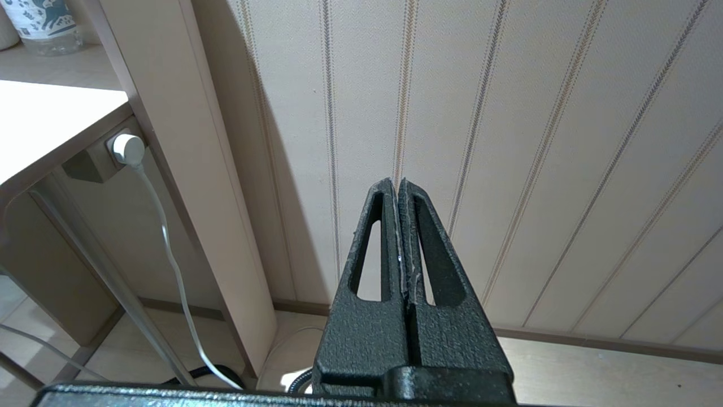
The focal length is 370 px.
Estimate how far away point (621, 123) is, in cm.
51.2
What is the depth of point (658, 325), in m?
0.783
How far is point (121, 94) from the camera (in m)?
0.419
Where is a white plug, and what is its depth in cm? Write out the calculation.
Location: (129, 147)
Opposite edges: (123, 164), (132, 134)
Apparent size = √((132 − 123)² + (164 − 134)²) = 31 px
Physical size ≈ 3.4 cm
Depth = focal length × physical size ÷ apparent size = 370 × 3.4 ÷ 31 = 40.6 cm
